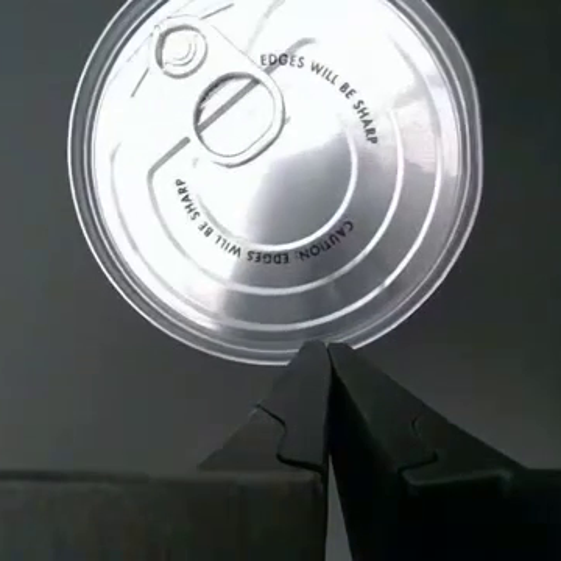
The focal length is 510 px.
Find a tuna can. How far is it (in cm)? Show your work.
Location: (276, 178)
Edges: (70, 182), (480, 182)
Size in the image = 480 - 70 = 410 px
Real size: about 10.4 cm
Distance from the camera = focal length * real size / size in the image = 510 * 10.4 / 410 = 12.9 cm
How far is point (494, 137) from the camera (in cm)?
12.5
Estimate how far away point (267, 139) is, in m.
0.127
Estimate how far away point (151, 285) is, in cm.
13.3
